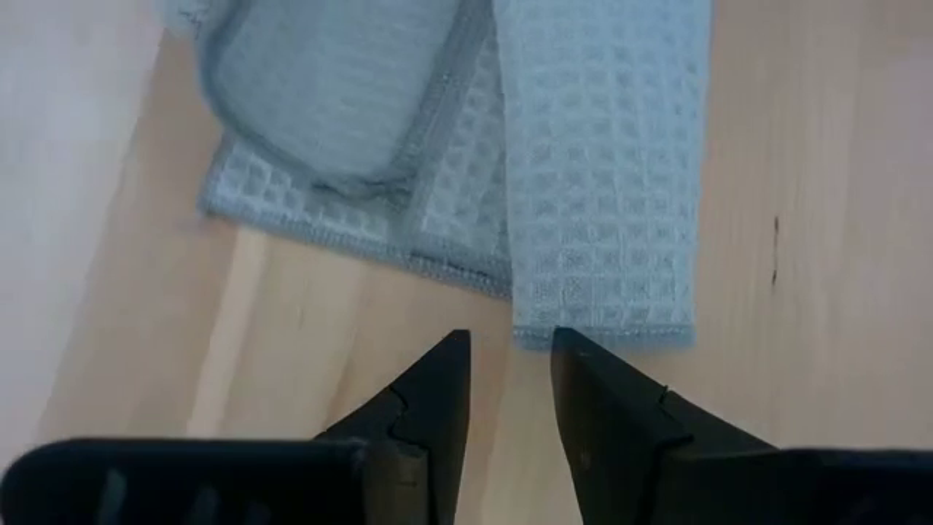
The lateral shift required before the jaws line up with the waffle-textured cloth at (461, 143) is 1.3 centimetres to the left.
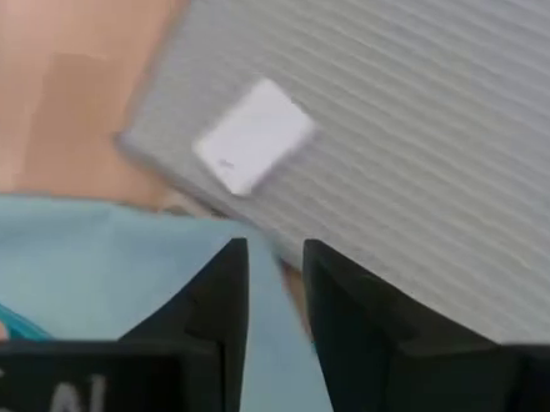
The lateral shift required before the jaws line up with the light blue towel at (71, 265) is 8.2 centimetres to the left.
